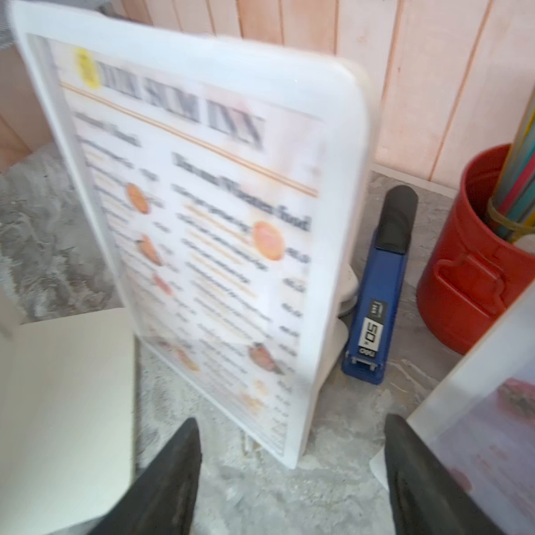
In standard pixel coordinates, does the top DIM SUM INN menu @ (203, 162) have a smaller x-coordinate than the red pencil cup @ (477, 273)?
yes
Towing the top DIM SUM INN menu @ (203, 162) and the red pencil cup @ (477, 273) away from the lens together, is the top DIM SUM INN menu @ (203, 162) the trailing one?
yes
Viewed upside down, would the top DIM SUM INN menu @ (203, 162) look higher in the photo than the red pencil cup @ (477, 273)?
no
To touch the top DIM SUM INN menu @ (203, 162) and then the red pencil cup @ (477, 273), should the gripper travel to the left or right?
right
